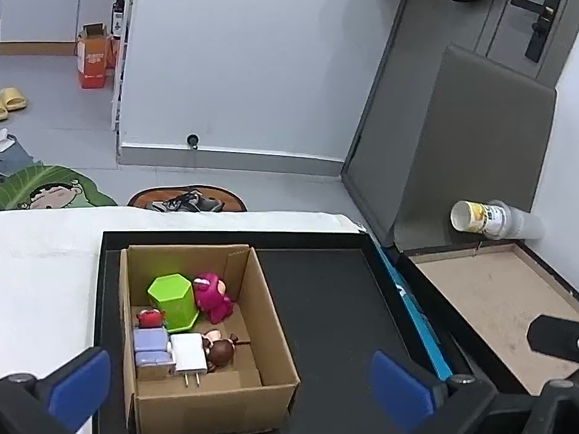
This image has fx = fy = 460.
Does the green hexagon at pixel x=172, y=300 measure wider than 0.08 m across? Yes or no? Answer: no
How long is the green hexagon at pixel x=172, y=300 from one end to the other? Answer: about 0.069 m
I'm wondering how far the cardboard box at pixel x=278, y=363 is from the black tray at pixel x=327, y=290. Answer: about 0.230 m
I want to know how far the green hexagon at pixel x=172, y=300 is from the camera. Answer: about 0.521 m
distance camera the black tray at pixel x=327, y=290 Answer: about 0.668 m
